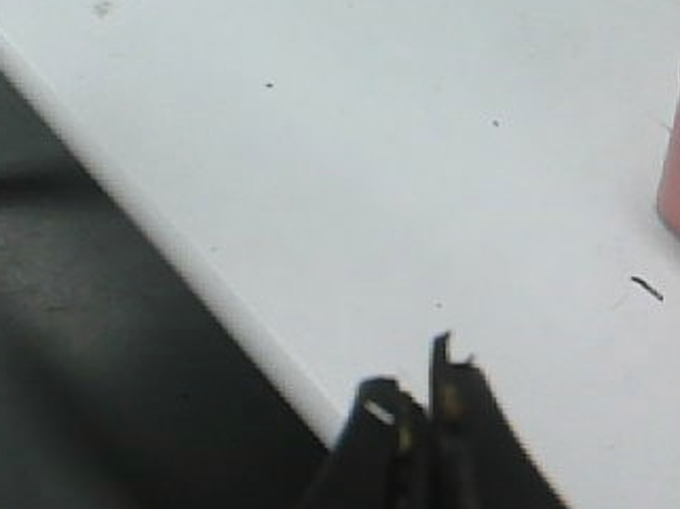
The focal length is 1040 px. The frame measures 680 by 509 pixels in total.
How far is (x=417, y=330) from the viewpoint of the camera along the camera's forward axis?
0.419m

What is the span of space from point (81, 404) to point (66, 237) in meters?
0.218

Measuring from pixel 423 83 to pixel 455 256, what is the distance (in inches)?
3.68

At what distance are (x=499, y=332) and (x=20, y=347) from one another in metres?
0.922

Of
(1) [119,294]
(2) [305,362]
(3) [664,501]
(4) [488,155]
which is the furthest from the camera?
(1) [119,294]

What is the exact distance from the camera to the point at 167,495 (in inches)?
44.97

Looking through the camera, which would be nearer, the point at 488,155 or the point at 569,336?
the point at 569,336

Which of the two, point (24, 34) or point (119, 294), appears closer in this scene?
point (24, 34)

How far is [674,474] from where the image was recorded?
0.388 metres

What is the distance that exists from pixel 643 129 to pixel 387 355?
6.37 inches

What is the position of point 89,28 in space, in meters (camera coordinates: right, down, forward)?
(-0.119, -0.108, 0.500)

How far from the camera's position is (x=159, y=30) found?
1.635 feet

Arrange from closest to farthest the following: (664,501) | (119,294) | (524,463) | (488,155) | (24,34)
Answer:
(524,463)
(664,501)
(488,155)
(24,34)
(119,294)

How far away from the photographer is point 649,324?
0.418 m

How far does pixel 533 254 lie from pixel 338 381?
0.322ft

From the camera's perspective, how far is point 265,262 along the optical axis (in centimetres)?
43.5

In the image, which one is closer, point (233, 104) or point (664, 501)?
point (664, 501)

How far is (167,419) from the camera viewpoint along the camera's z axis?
3.882 ft

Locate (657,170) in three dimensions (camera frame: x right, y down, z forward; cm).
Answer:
(14.1, -3.7, 45.3)

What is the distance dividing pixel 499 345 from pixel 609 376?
0.044 metres

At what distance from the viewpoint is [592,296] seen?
0.424 meters

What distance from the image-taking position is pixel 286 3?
1.663ft

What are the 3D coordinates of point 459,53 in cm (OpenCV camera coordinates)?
(5.7, -9.6, 49.0)
